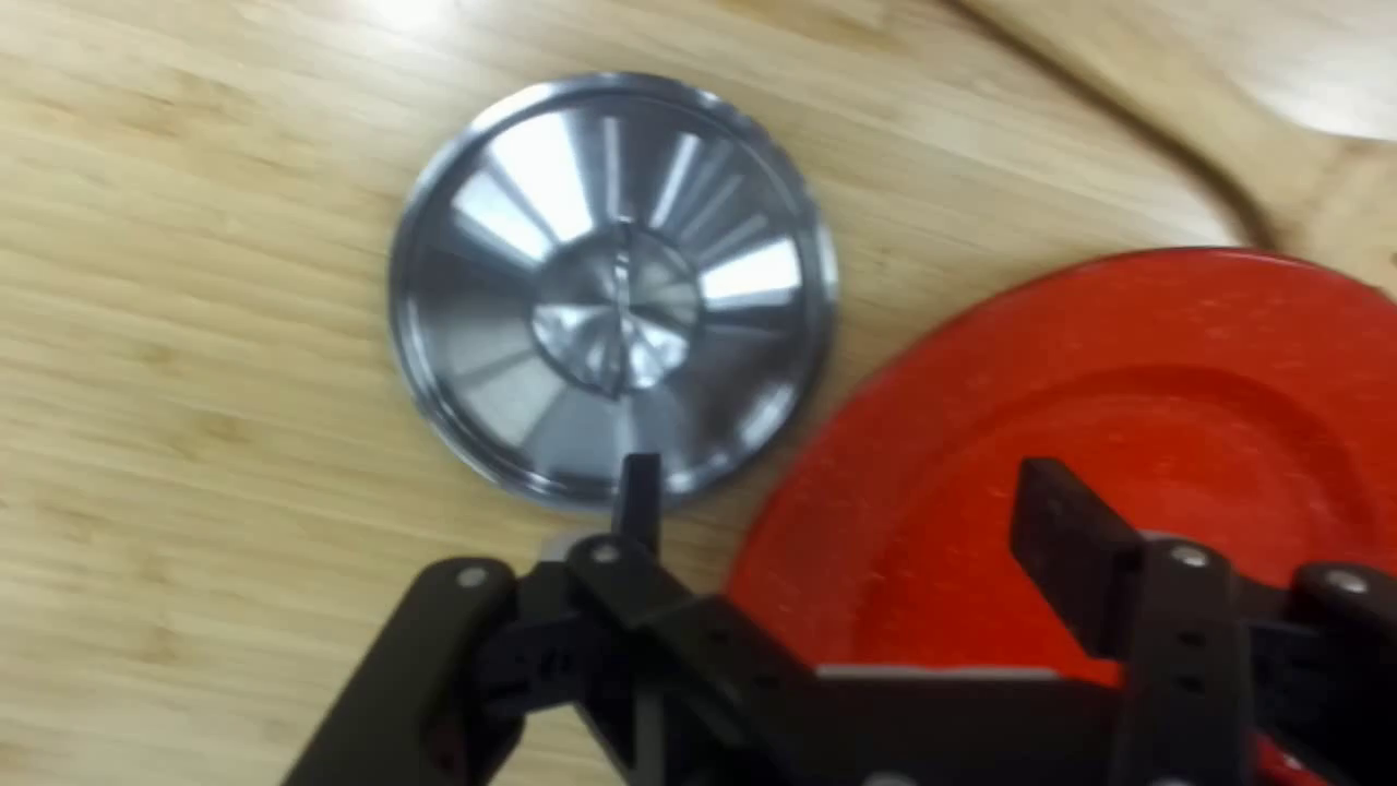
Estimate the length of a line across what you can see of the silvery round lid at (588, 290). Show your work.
Actual size ≈ 12.0 cm
Opposite edges: (390, 290), (834, 290)
Size in pixels = 834 - 390 = 444 px
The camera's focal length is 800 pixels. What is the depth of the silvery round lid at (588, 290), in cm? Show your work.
Depth = focal length × actual size / size in pixels = 800 × 12.0 / 444 = 21.6 cm
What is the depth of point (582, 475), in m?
0.231
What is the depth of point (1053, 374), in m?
0.221
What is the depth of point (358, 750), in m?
0.081
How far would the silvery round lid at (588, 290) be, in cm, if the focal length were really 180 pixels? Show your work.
Depth = focal length × actual size / size in pixels = 180 × 12.0 / 444 = 4.9 cm
